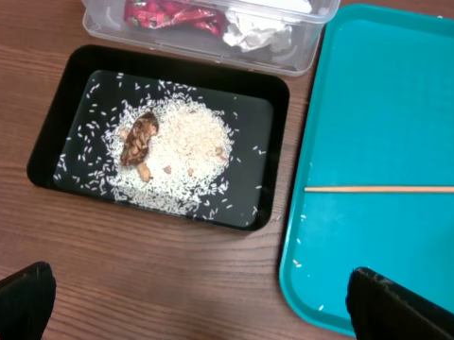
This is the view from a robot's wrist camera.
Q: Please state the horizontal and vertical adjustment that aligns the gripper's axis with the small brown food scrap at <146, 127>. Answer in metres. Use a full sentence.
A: Aligning the claw with the small brown food scrap at <146, 127> in the tool frame takes 0.067 metres to the left and 0.042 metres down.
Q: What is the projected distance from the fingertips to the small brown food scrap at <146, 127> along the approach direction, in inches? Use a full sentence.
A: Ignoring sideways offset, the small brown food scrap at <146, 127> is ahead of the fingertips along the tool axis by 11.1 inches.
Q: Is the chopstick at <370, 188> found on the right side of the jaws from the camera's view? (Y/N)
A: Y
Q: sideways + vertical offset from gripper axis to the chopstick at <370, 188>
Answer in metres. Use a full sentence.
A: Aligning the claw with the chopstick at <370, 188> in the end effector's frame takes 0.195 metres to the right and 0.102 metres down.
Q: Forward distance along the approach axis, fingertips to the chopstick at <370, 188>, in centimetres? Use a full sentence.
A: Moving straight along its axis, the tool tip reaches the level of the chopstick at <370, 188> after 23.9 centimetres.
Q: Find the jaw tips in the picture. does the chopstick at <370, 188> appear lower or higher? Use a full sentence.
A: The chopstick at <370, 188> is higher in the picture.
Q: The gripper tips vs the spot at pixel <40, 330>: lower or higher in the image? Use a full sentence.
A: In the image, the gripper tips appear higher than the spot at pixel <40, 330>.
